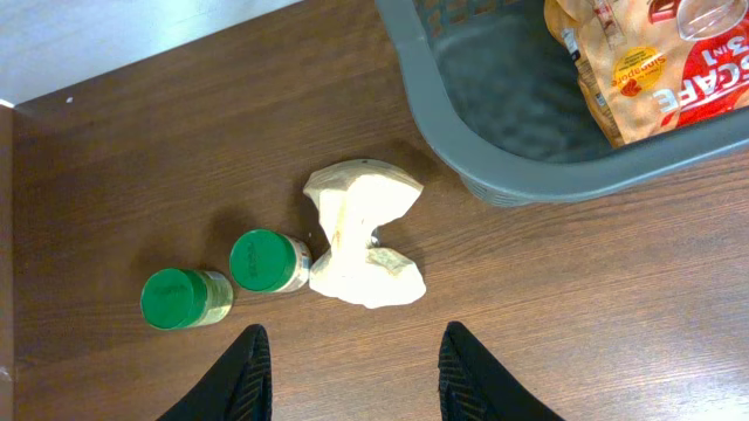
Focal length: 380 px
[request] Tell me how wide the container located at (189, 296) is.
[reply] 6.0 cm or so.
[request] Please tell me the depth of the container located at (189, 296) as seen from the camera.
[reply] 40.3 cm from the camera.
